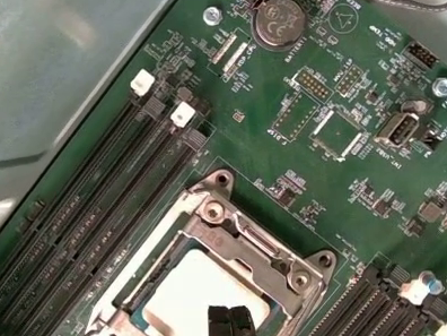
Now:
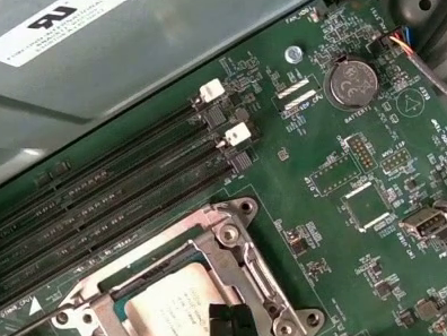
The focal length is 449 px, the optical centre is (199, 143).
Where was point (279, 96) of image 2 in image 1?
[214, 62]
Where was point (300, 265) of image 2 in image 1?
[294, 214]
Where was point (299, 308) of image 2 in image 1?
[308, 255]
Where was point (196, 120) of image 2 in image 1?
[143, 115]
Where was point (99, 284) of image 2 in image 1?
[113, 302]
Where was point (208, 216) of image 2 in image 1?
[188, 202]
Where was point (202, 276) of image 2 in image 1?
[203, 260]
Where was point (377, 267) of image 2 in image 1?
[368, 189]
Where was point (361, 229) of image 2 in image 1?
[340, 158]
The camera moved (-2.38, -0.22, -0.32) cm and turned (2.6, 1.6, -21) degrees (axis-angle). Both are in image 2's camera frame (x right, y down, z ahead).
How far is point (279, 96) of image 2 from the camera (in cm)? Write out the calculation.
Same point in image 1: (214, 62)
Lens distortion: small
Without the rotation = (214, 62) rotated by (-2.6, -1.6, 21) degrees = (226, 91)
Shift in x = 226 - 279 = -53 px
Pixels from centre = 226 - 199 = 27 px
Depth = (focal length * move right - pixels from centre * move ahead) / shift = (449 * (-2.38) - 27 * (-0.32)) / (-53) = (-1068.62 - (-8.64)) / (-53) = -1059.98 / (-53) = 20.0 cm
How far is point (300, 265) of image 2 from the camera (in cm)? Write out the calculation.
Same point in image 1: (294, 214)
Lens distortion: small
Without the rotation = (294, 214) rotated by (-2.6, -1.6, 21) degrees = (247, 262)
Shift in x = 247 - 300 = -53 px
Pixels from centre = 247 - 199 = 48 px
Depth = (focal length * move right - pixels from centre * move ahead) / shift = (449 * (-2.38) - 48 * (-0.32)) / (-53) = (-1068.62 - (-15.36)) / (-53) = -1053.26 / (-53) = 19.9 cm
